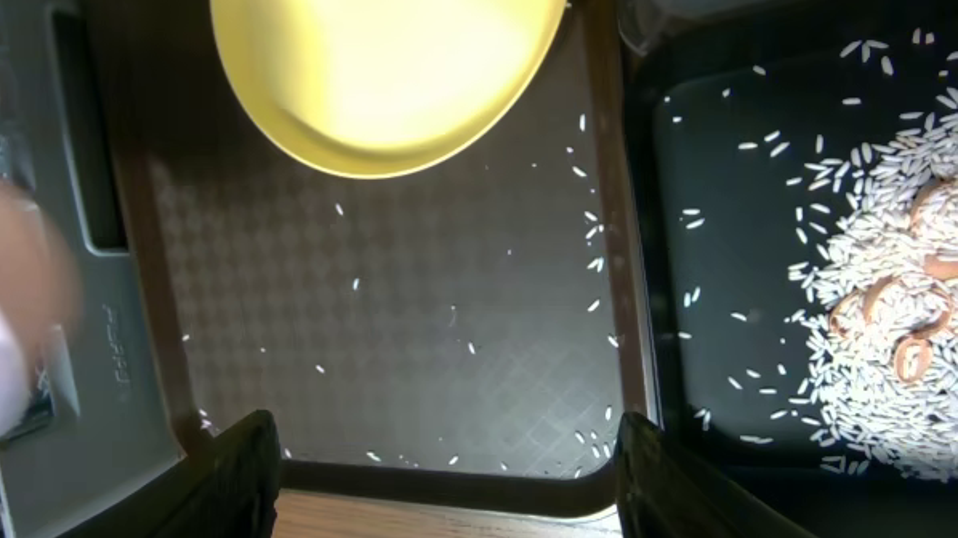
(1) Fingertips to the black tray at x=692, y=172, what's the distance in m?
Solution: Roughly 0.17 m.
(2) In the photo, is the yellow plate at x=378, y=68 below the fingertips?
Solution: No.
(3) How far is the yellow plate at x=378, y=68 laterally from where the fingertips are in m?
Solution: 0.03 m to the left.
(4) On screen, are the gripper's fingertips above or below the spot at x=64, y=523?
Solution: Above.
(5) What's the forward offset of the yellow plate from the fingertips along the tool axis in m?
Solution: Roughly 0.20 m.
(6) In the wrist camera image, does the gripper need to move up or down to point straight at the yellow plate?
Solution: Up.
